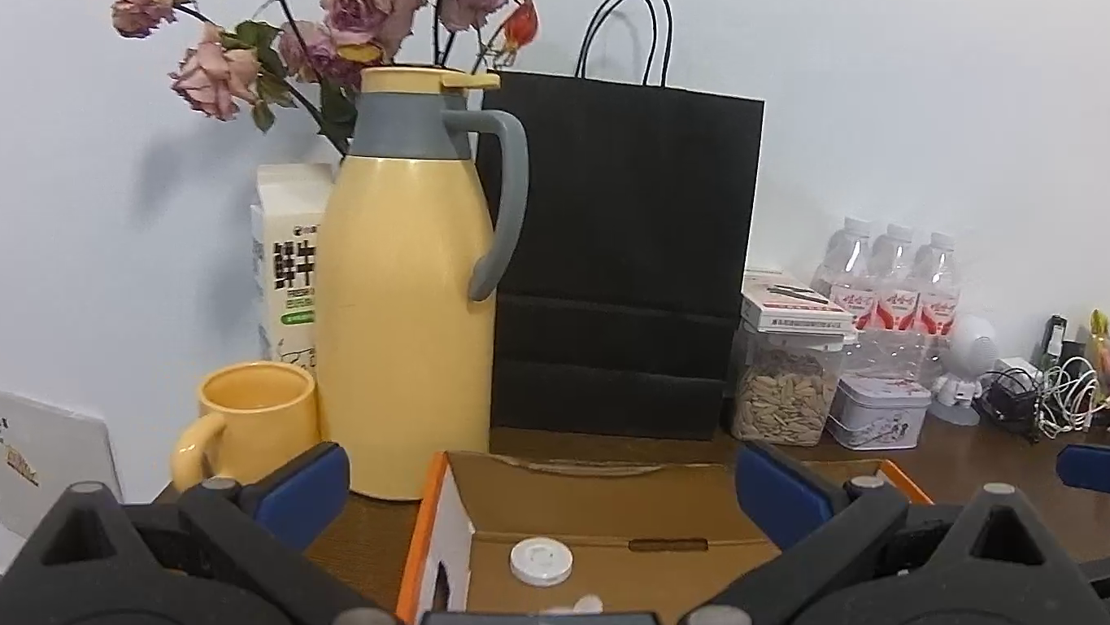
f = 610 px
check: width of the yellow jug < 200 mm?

Yes.

